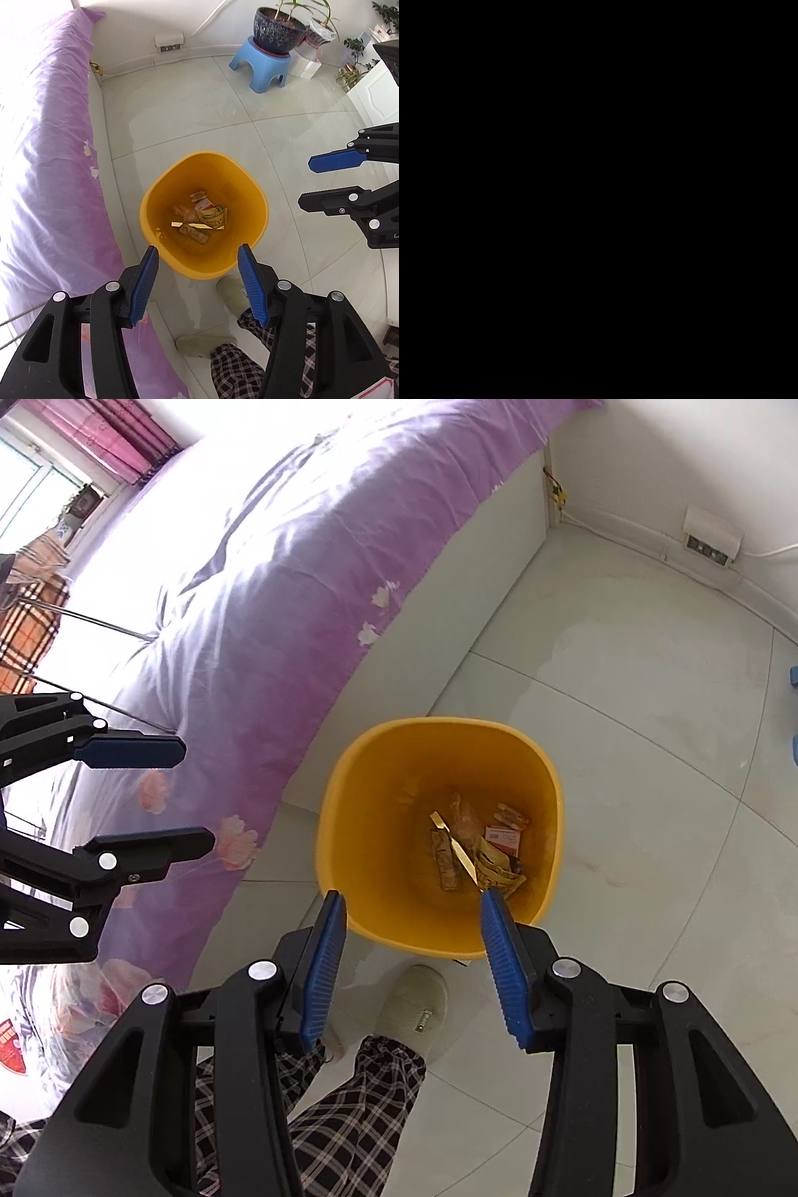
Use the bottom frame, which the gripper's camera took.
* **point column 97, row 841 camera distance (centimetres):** 10.3
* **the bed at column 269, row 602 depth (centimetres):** 32.1
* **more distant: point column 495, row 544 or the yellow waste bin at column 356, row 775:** point column 495, row 544
